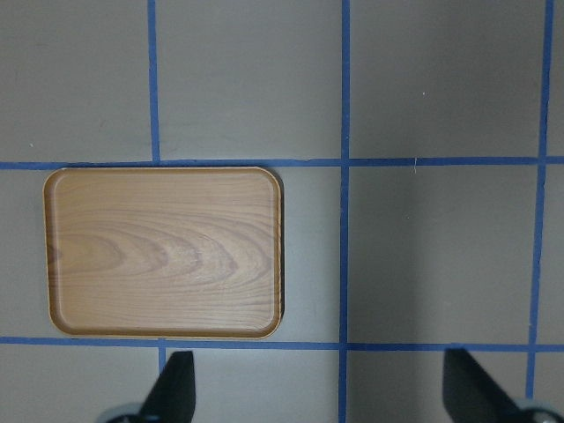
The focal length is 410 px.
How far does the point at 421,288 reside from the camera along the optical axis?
523mm

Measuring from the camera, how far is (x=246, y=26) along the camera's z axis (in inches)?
19.94

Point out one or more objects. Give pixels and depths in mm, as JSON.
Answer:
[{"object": "tray", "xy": [163, 251], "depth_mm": 535}]

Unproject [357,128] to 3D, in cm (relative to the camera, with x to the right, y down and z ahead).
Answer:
(8.9, -10.3, 51.0)

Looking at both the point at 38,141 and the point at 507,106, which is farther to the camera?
the point at 38,141

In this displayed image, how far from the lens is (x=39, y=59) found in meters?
0.523

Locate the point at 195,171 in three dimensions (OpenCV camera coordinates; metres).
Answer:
(-0.117, -0.051, 0.524)

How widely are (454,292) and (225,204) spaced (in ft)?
1.030

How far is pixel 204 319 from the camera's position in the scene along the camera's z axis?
540 millimetres

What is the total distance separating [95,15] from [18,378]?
19.73 inches

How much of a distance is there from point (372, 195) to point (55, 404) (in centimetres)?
52.1

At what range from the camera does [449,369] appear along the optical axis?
141 millimetres

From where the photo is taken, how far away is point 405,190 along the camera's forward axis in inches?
20.21

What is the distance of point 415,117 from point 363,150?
0.075 metres

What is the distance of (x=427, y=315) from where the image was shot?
0.525 metres

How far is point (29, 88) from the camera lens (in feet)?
1.729
